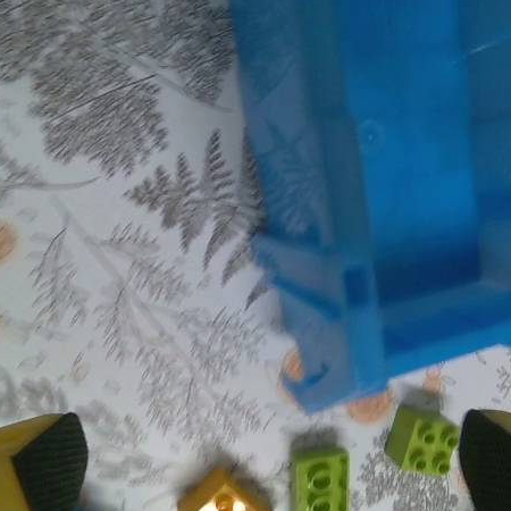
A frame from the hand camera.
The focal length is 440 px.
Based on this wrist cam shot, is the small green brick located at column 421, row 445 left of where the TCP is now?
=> no
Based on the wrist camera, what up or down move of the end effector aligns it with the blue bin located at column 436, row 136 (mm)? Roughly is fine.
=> up 32
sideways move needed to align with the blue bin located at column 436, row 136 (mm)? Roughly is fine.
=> right 95
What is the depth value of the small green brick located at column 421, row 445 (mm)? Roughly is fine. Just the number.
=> 253
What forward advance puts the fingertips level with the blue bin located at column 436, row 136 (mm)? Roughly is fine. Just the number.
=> 185
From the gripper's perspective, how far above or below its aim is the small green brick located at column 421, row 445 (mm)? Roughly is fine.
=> down 129
